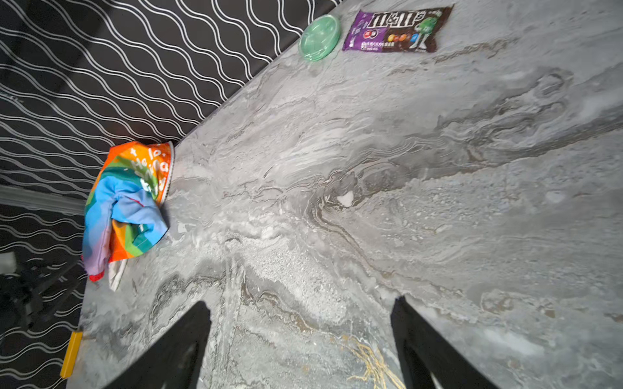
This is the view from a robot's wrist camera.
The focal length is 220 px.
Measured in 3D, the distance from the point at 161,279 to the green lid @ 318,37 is 515 mm.
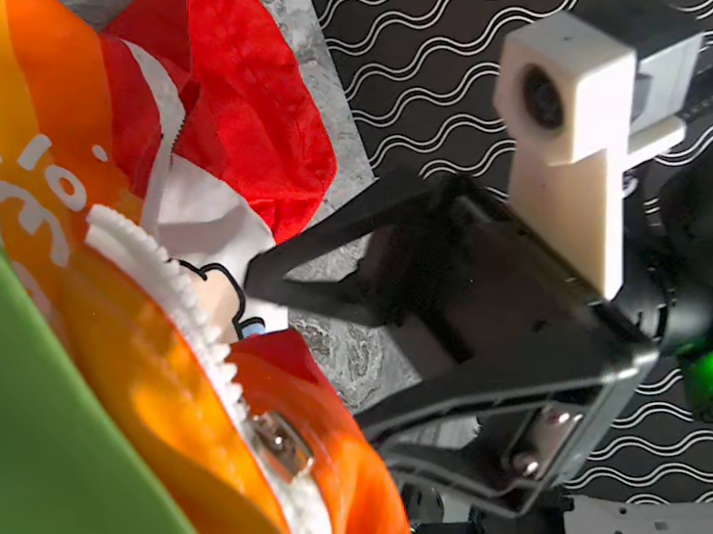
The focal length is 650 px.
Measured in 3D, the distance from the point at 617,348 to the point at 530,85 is 79 mm.
